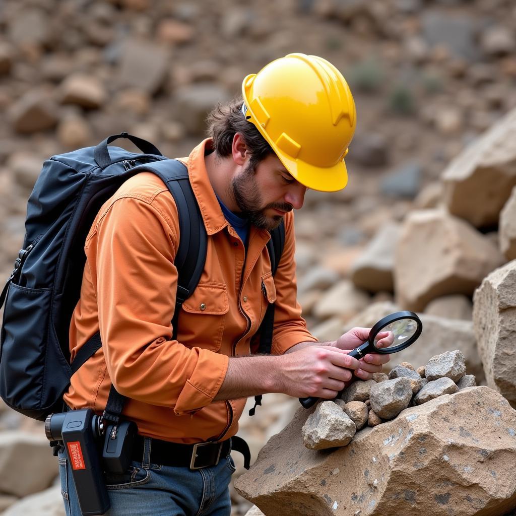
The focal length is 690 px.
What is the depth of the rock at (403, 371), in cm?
265.0
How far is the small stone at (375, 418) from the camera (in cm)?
250.0
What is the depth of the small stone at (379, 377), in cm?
265.6
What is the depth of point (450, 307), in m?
5.520
